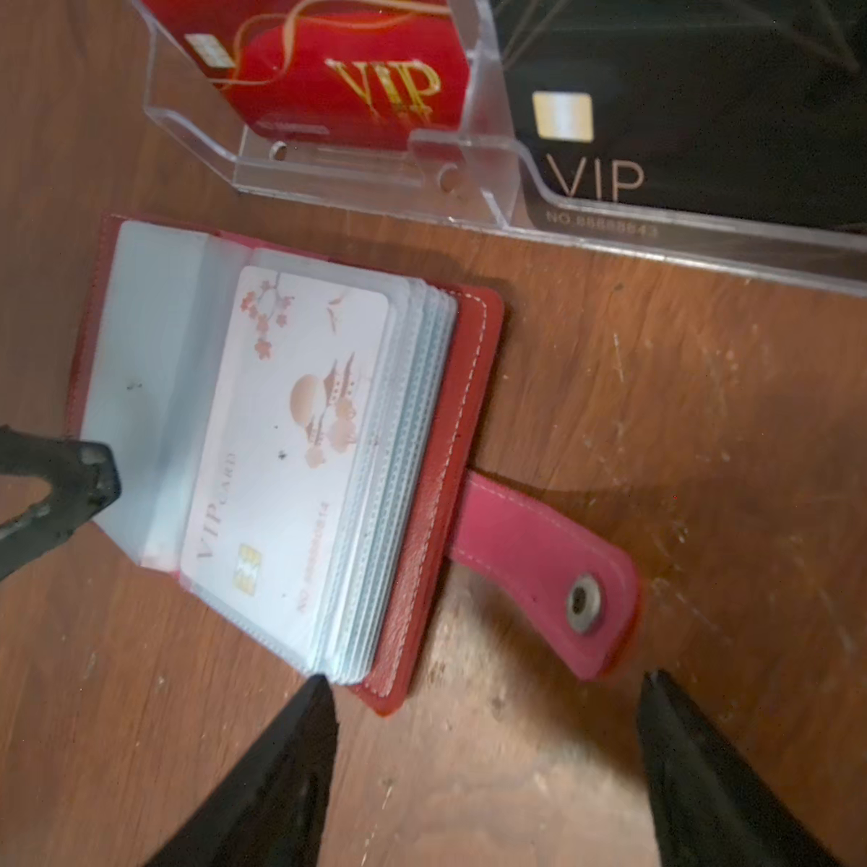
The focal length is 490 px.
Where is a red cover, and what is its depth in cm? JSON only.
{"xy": [382, 691], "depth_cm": 12.6}
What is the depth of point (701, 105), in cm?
8.0
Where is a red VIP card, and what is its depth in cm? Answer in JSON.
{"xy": [349, 74], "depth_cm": 11.5}
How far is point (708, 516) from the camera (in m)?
0.10
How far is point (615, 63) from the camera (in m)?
0.08
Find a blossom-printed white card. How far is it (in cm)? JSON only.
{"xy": [295, 377], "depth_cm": 12.8}
